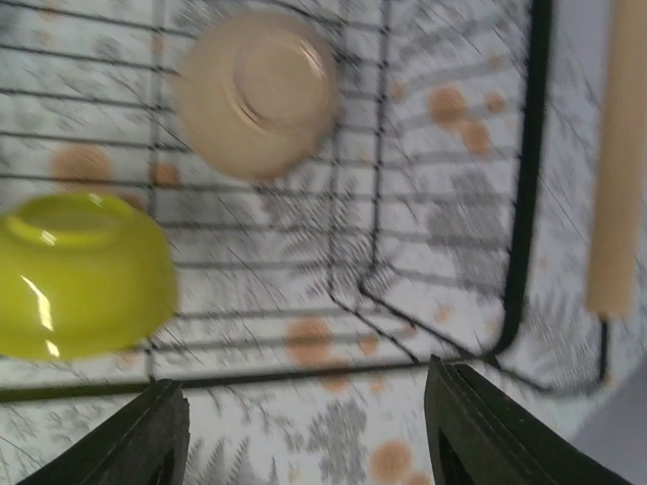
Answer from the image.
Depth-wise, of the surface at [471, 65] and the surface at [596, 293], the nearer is the surface at [596, 293].
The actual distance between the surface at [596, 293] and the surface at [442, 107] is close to 24 centimeters.
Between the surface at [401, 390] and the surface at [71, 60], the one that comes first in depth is the surface at [71, 60].
